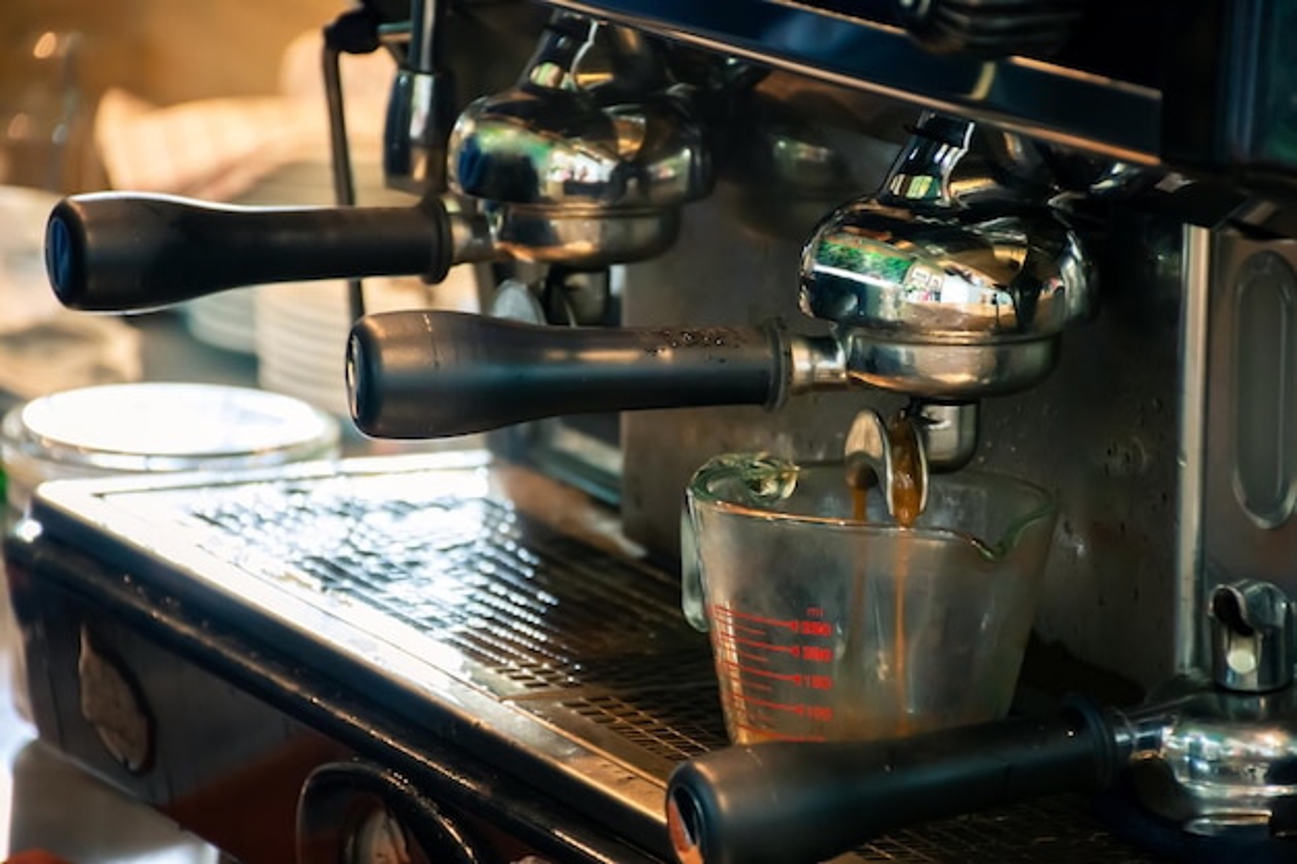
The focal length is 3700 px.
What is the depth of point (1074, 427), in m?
1.07
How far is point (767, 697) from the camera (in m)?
1.02
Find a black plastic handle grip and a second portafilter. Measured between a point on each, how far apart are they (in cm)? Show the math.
Black plastic handle grip: at (541, 369), depth: about 97.5 cm
Second portafilter: at (865, 270), depth: about 96.5 cm
Offset across the image: about 8.9 cm
Depth offset = 97.5 - 96.5 = 1.0 cm
Total distance = sqrt(offset across the image^2 + depth offset^2) = sqrt(8.9^2 + 1.0^2) = 9.0 cm
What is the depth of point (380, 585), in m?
1.22
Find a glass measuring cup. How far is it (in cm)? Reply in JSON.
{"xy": [860, 599], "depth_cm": 99.4}
